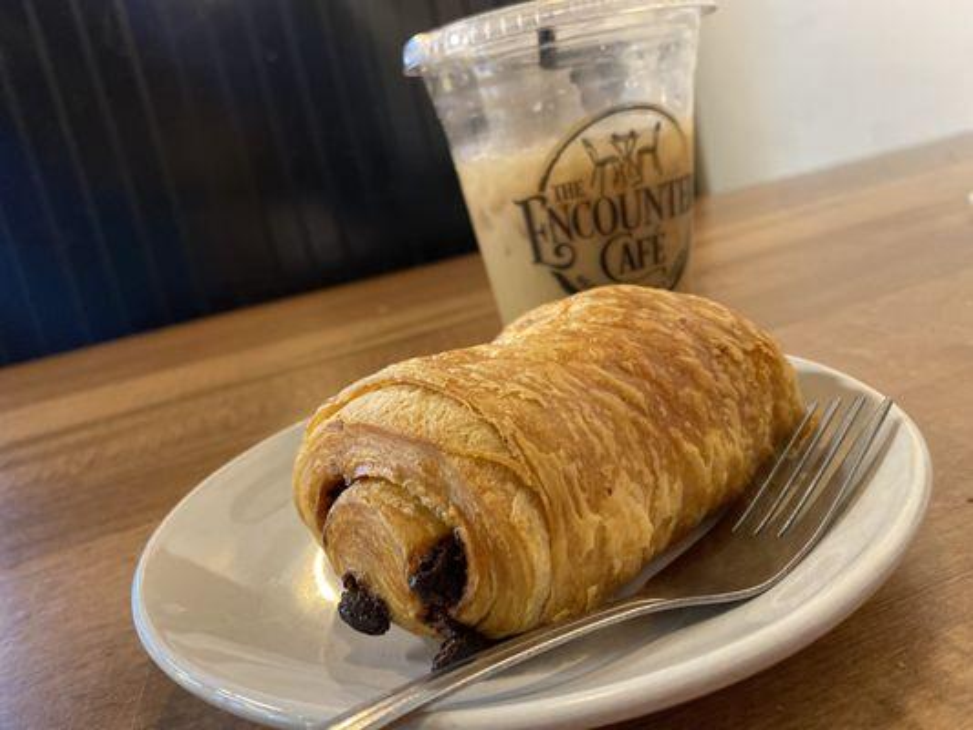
The z-distance from the camera to the chocolate croissant located at (539, 458) is 27.8cm.
